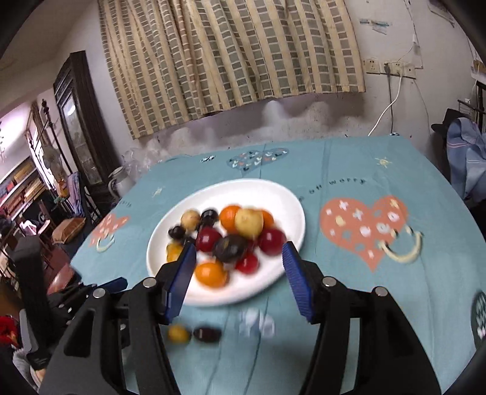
1. Is the white plate seen at (254, 192) farther from the camera than the large dark wrinkled fruit seen at (228, 249), or is it the other way around?
the white plate
2. distance from camera to the yellow fruit seen at (248, 220)?
224mm
3. What would you say the width of the large dark wrinkled fruit seen at (228, 249) is?
40mm
